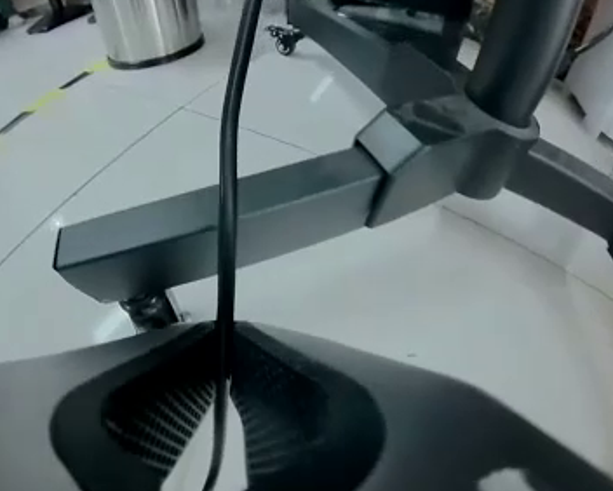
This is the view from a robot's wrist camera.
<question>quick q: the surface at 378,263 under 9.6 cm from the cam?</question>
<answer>Nope</answer>
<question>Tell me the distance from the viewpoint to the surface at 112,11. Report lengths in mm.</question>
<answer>263 mm</answer>
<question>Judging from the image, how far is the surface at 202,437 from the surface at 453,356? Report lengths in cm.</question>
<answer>19 cm</answer>
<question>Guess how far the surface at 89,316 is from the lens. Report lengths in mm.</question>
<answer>167 mm</answer>
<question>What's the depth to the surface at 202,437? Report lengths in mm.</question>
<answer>155 mm</answer>
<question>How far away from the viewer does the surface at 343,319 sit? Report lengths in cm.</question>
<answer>21 cm</answer>
